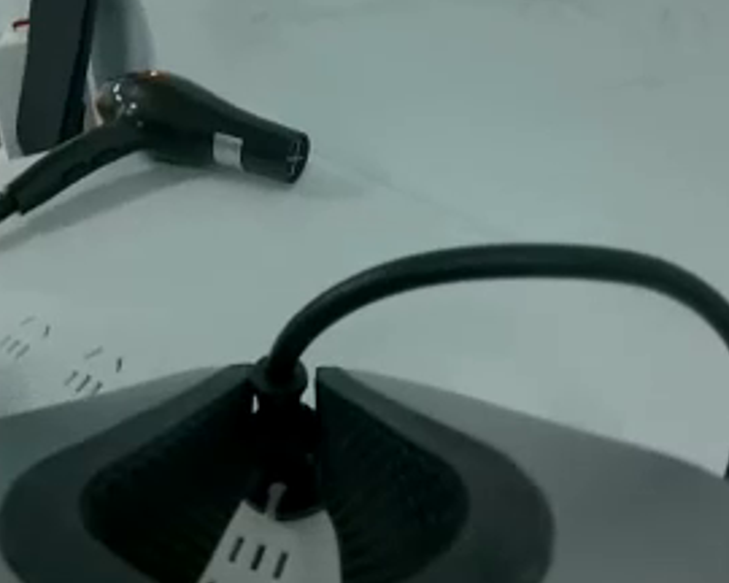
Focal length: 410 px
camera to pixel (x=552, y=306) distance pls 9.9 inches.
Which is more close to camera, pixel (x=63, y=298) or pixel (x=225, y=87)? Pixel (x=63, y=298).
between pixel (x=58, y=128) and pixel (x=195, y=74) which is further from camera Pixel (x=58, y=128).
Pixel (x=22, y=93) — depth? 29.2 inches.
Quick one: depth of pixel (x=395, y=163)? 13.6 inches.
